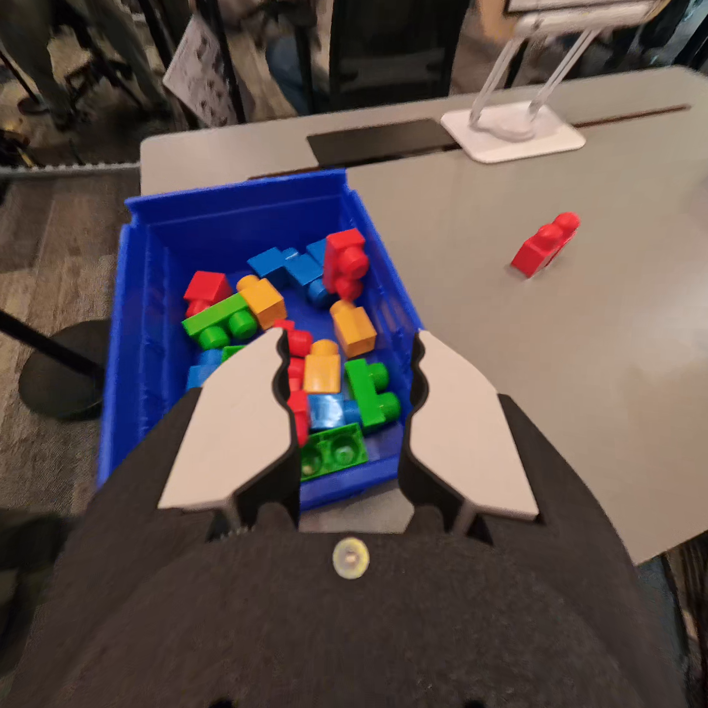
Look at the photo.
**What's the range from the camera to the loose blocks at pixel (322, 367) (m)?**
0.276

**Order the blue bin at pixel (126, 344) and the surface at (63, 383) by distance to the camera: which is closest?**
blue bin at pixel (126, 344)

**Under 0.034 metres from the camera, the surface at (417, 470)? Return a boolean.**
false

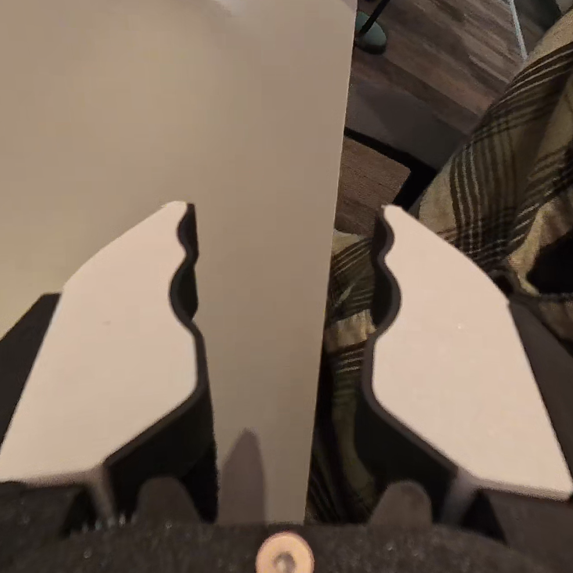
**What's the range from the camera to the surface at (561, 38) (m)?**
0.267

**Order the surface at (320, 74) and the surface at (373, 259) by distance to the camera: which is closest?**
surface at (373, 259)

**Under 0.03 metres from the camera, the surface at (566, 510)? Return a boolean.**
false

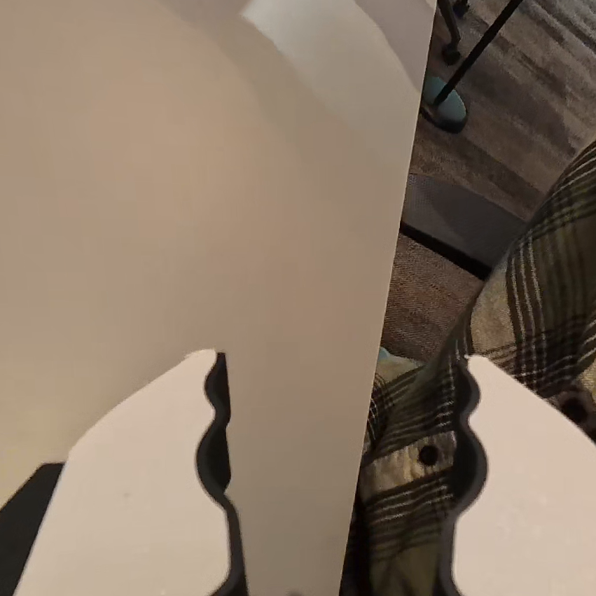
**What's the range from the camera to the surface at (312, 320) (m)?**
0.293

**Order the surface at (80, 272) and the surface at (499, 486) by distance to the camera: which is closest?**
surface at (499, 486)

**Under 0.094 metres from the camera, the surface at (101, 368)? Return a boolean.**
false

